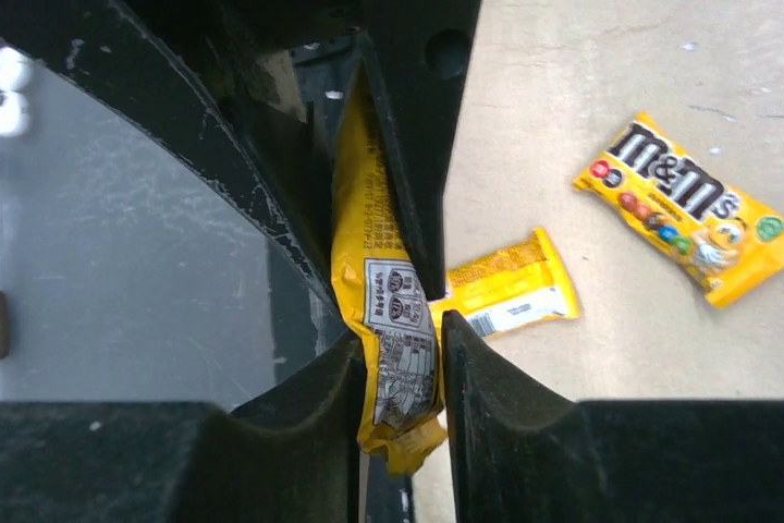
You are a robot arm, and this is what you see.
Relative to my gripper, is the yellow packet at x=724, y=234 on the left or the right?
right
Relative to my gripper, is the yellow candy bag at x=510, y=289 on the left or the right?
right
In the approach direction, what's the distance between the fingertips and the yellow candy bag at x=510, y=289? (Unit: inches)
4 in
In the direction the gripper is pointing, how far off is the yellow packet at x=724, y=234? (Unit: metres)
0.11 m
